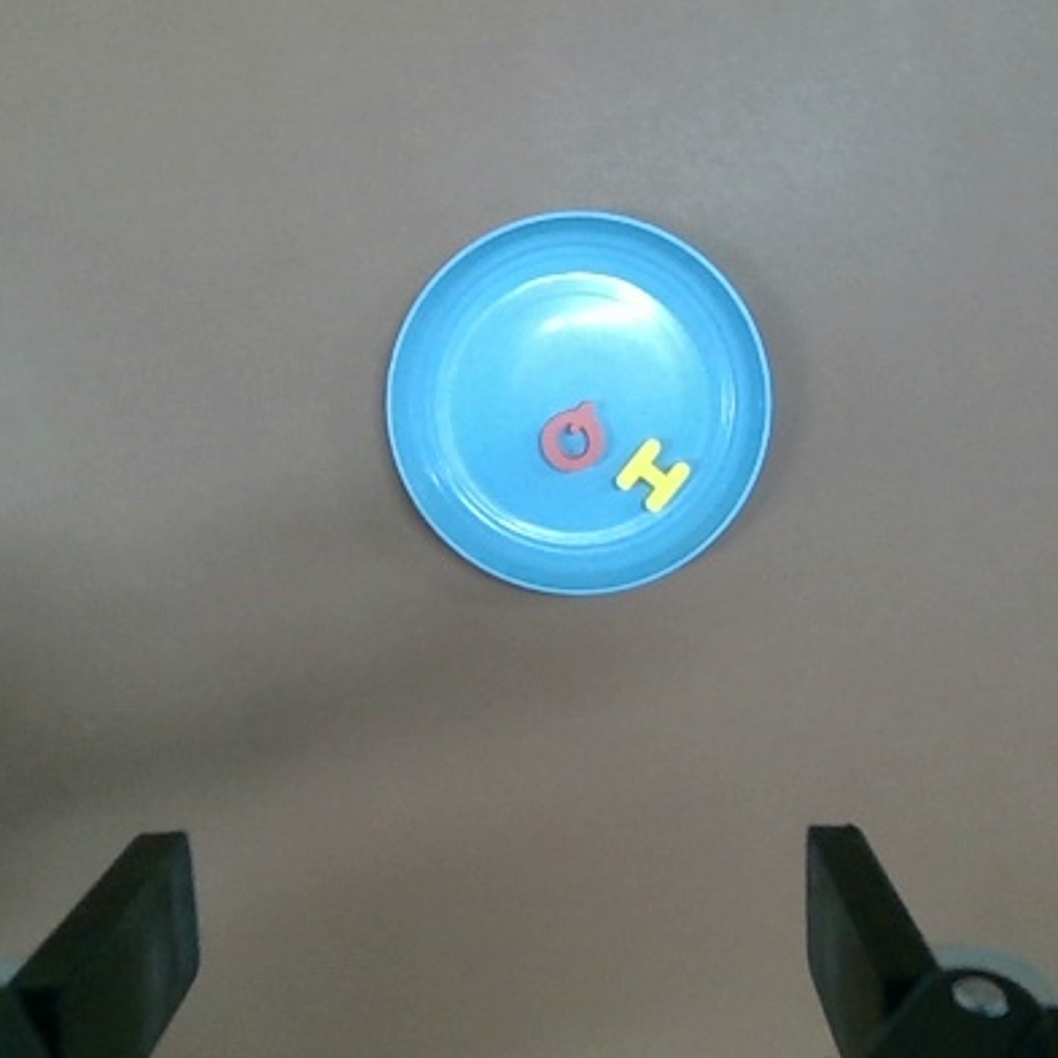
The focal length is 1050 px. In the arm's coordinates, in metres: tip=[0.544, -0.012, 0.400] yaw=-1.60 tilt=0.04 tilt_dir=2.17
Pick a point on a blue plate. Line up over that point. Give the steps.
Blue plate: at (580, 367)
Going straight down, the gripper lands at: (565, 475)
Gap right in the picture: about 0.008 m
Gap up in the picture: about 0.057 m
Picture right, in the arm's axes = (cos(yaw), sin(yaw)) = (cos(-1.60), sin(-1.60)) = (-0.029, -1.000)
Picture up, in the arm's axes = (-sin(yaw), cos(yaw)) = (1.000, -0.029)
Move = gap right * picture right + gap up * picture up = 0.008 * (-0.029, -1.000) + 0.057 * (1.000, -0.029) = (0.057, -0.010) m
Goal = tip + move = (0.544, -0.012) + (0.057, -0.010) = (0.601, -0.022) m
Distance to move = sqrt(0.057^2 + (-0.010)^2) = 0.058 m
Lined up to begin with (within 0.02 m)? 0.058 >= 0.02, so no
